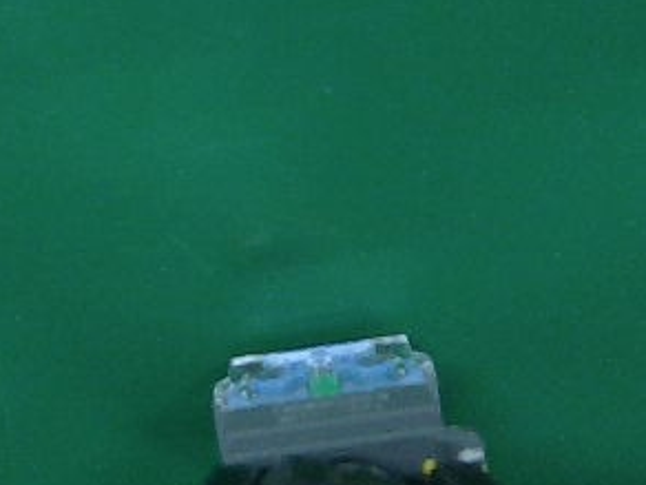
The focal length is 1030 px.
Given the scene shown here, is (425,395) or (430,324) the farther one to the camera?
(430,324)

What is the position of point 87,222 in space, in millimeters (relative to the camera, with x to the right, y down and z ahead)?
(-41, -3, 179)

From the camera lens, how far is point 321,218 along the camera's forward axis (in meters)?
0.185

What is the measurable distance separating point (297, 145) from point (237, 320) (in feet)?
0.111

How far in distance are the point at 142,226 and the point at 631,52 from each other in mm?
91

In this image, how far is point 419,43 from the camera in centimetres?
17.8

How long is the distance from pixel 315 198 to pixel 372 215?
0.036 feet

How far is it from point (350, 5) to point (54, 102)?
0.054 meters

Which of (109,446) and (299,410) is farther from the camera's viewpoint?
(109,446)

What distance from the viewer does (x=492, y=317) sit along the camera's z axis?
0.632ft

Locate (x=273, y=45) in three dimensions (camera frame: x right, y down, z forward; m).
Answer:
(-0.009, -0.034, 0.175)

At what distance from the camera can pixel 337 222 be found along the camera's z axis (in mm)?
185

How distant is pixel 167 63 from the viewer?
174 mm

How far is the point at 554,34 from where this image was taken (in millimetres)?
179

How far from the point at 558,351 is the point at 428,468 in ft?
0.166

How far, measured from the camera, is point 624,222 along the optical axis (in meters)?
0.189

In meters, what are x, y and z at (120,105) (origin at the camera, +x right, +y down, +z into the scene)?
(-0.035, -0.024, 0.175)

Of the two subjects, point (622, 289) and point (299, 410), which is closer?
point (299, 410)

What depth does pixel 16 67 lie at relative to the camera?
17.0 centimetres

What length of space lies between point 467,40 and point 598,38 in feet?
0.075

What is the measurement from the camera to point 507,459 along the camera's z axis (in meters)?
0.200
